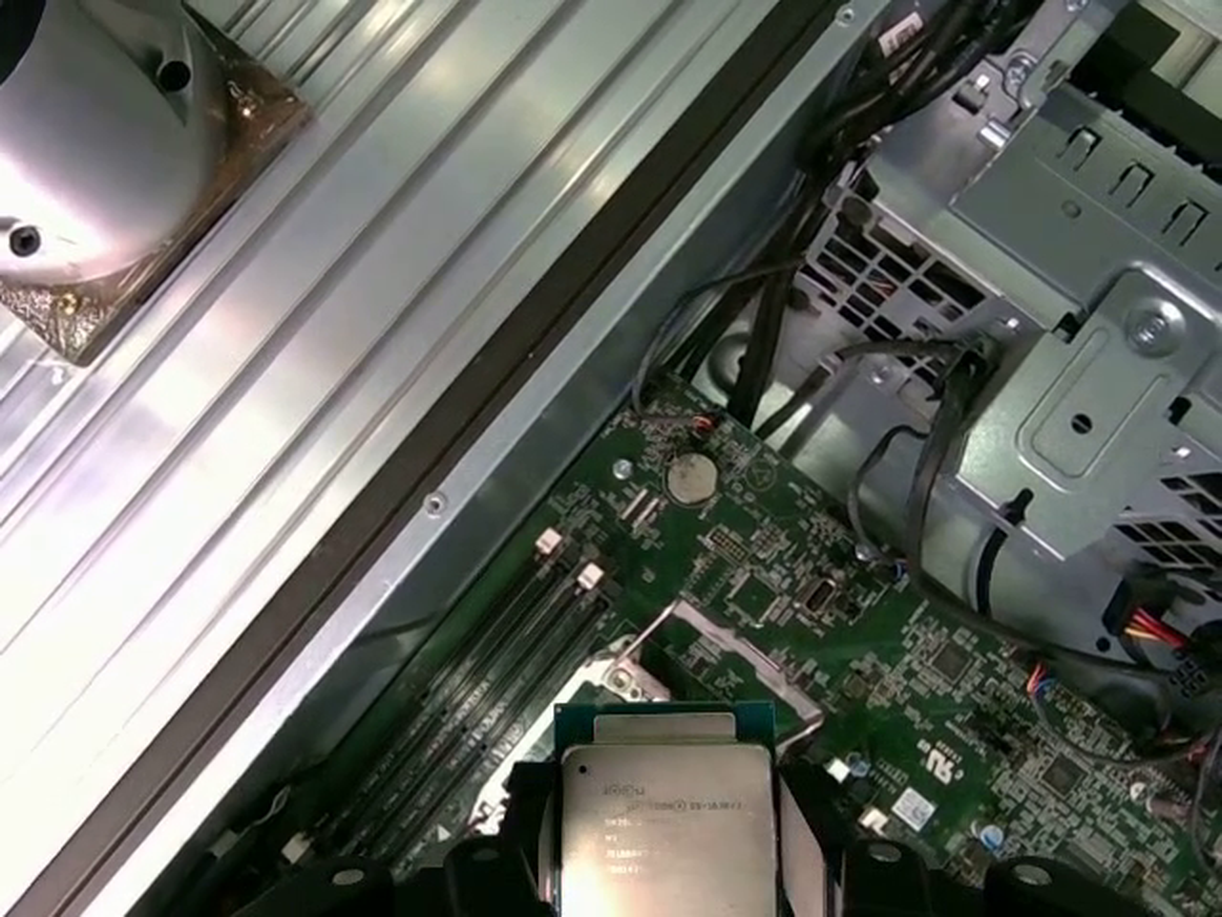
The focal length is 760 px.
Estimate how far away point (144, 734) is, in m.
0.326
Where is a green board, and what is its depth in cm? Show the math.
Location: (930, 725)
Opposite edges: (549, 495), (1141, 797)
Size in pixels = √((1141 - 549)² + (797 - 495)²) = 665 px
True size ≈ 25.4 cm
Depth = focal length · true size / size in pixels = 760 · 25.4 / 665 = 29.0 cm
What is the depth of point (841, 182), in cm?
24.8
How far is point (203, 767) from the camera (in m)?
0.150
